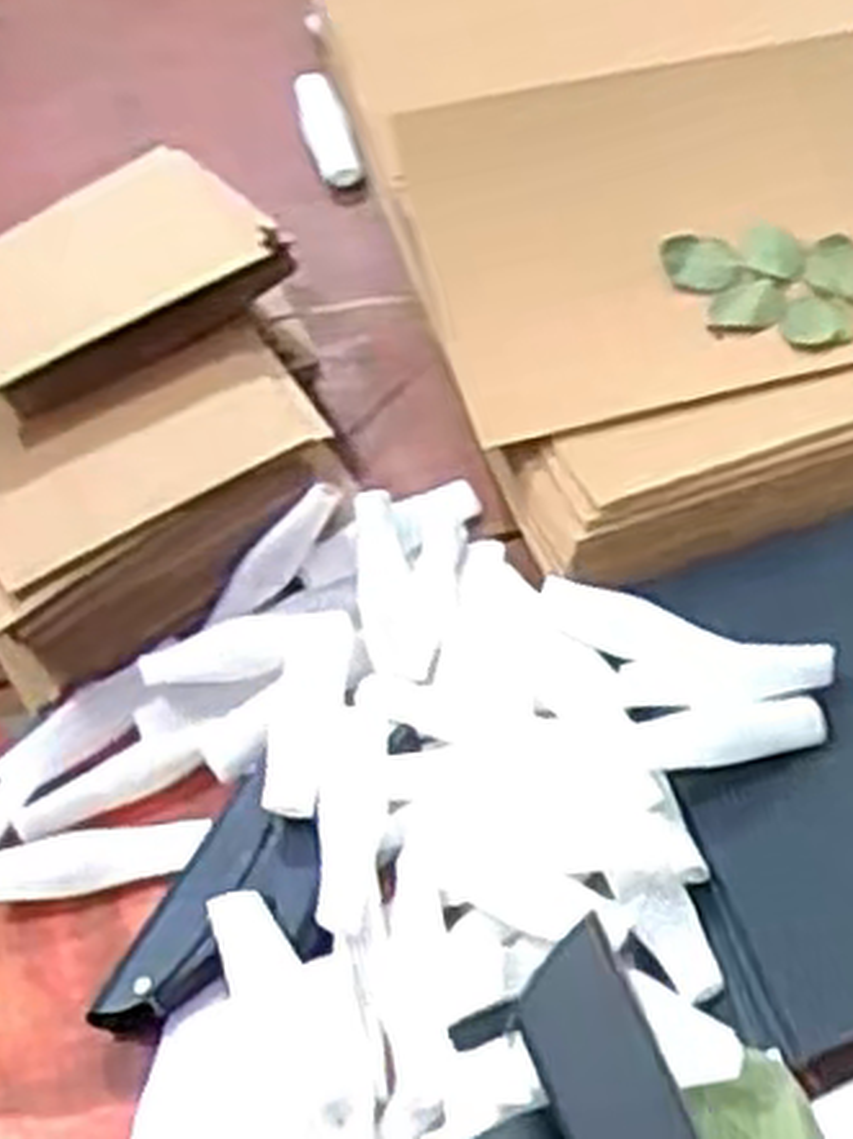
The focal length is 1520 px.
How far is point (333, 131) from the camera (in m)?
0.875
